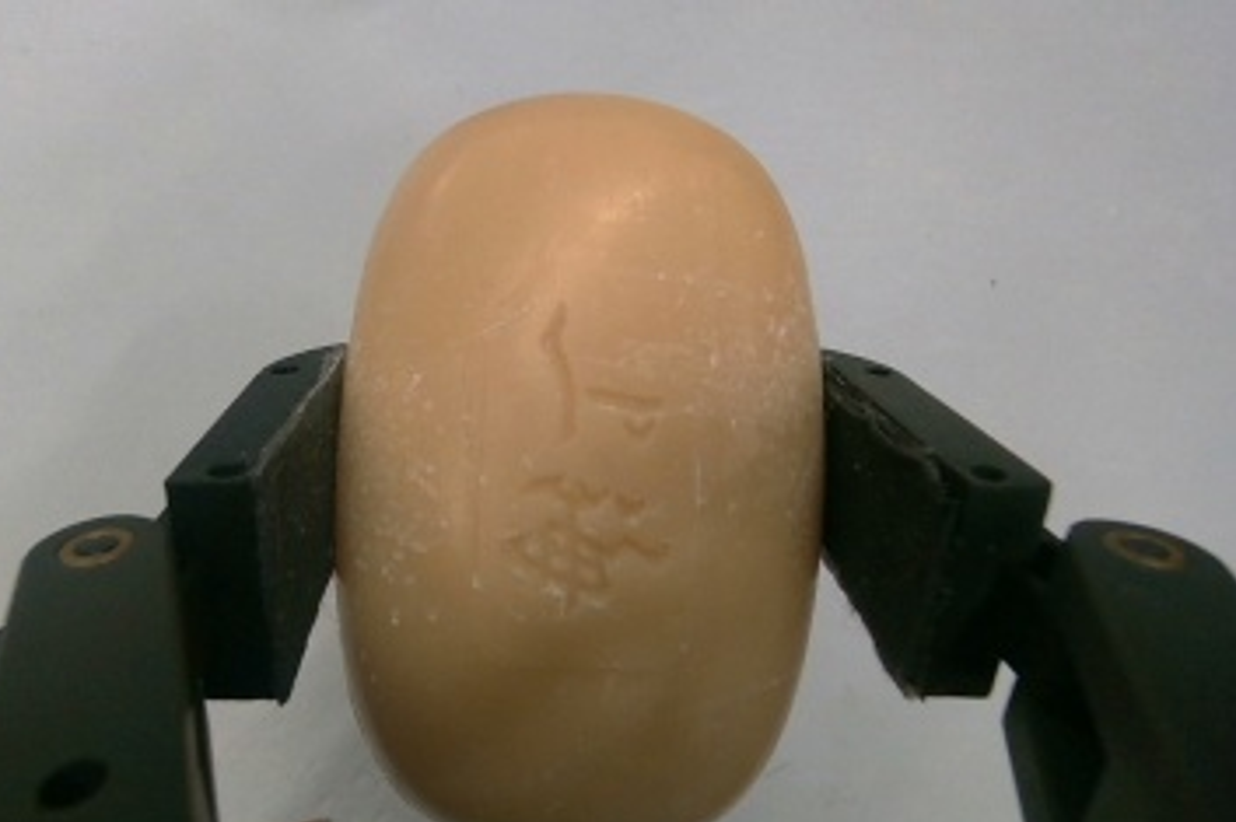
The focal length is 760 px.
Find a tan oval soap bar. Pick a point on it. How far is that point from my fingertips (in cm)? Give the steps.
Where the fingertips would meet: at (559, 387), depth ~ 10.8 cm
Tan oval soap bar: at (582, 414), depth ~ 8.0 cm
Forward = object depth - fingertip depth = 8.0 - 10.8 = -2.8 cm
Right of the fingertips ~ 0.1 cm
Down from the fingertips ~ 0.4 cm
Straight-line distance = sqrt(forward**2 + right**2 + down**2) = sqrt((-2.8)**2 + 0.1**2 + 0.4**2) = 2.8 cm
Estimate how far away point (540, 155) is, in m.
0.090
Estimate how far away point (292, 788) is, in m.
0.159
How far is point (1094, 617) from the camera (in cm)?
6.2
